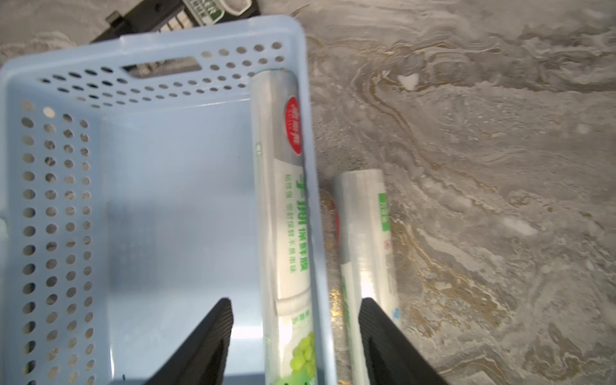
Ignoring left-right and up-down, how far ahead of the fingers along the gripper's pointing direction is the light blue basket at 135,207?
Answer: 139 millimeters.
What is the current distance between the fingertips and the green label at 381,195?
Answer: 130 millimeters.
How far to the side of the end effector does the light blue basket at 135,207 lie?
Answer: Left 182 millimeters.
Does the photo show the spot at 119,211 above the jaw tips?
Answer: Yes.
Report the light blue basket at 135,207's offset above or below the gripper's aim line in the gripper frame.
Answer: Down 34 millimeters.
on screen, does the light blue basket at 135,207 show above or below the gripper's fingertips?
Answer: Above.
